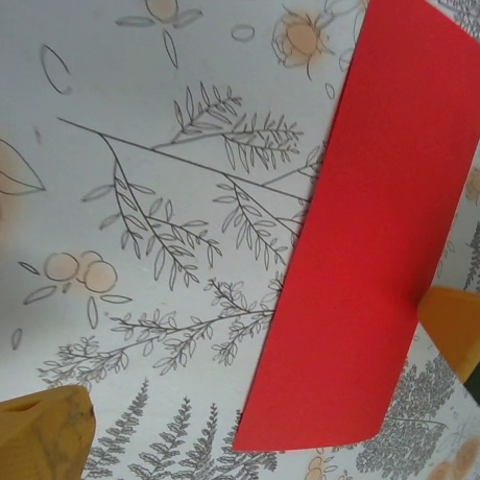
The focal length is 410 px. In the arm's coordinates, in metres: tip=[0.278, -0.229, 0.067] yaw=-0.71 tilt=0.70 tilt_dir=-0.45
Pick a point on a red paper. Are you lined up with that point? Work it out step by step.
Red paper: at (421, 86)
Going straight down, the gripper lands at: (186, 320)
Error right in the picture ~ 0.117 m
Error up in the picture ~ 0.078 m
Picture right, in the arm's axes = (cos(yaw), sin(yaw)) = (cos(-0.71), sin(-0.71)) = (0.758, -0.652)
Picture up, in the arm's axes = (-sin(yaw), cos(yaw)) = (0.652, 0.758)
Move = error right * picture right + error up * picture up = 0.117 * (0.758, -0.652) + 0.078 * (0.652, 0.758) = (0.140, -0.017) m
Target = tip + move = (0.278, -0.229) + (0.140, -0.017) = (0.418, -0.246) m
Distance to move = sqrt(0.140**2 + (-0.017)**2) = 0.141 m
Lined up (within 0.02 m)? 0.141 >= 0.02, so no
